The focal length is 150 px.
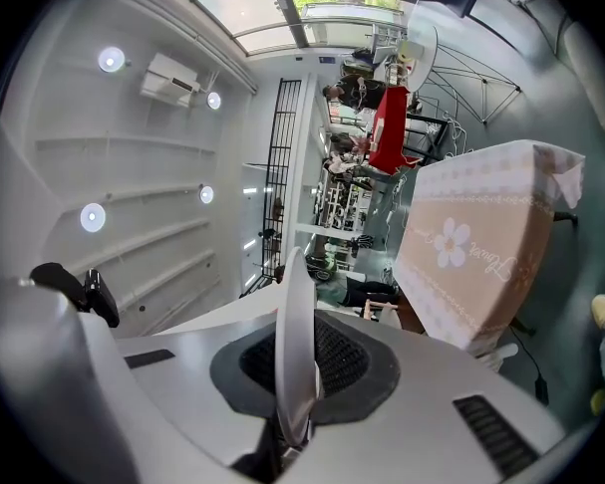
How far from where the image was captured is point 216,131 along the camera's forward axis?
14.679ft

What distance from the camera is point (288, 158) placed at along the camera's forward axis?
14.721 feet

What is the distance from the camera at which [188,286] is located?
5.238 m

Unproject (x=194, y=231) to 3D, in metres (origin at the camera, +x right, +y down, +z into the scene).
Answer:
(-4.190, -0.380, 5.237)

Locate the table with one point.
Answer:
(476, 246)

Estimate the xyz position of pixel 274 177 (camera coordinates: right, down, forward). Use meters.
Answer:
(-0.989, -2.241, 5.012)

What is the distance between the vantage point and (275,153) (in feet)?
15.112

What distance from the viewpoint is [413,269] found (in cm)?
59.1

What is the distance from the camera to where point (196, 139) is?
12.867 ft

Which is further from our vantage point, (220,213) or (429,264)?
(220,213)

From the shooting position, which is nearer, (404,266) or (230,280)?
(404,266)

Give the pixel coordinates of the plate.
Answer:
[296,335]

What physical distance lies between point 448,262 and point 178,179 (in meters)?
6.165

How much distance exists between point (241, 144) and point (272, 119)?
1.444m

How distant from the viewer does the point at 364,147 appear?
126.7 centimetres

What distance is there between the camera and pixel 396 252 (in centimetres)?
206.6

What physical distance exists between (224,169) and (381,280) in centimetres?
623.2

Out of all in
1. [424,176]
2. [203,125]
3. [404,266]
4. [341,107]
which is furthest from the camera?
[341,107]

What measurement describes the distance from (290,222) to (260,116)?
400.0 cm
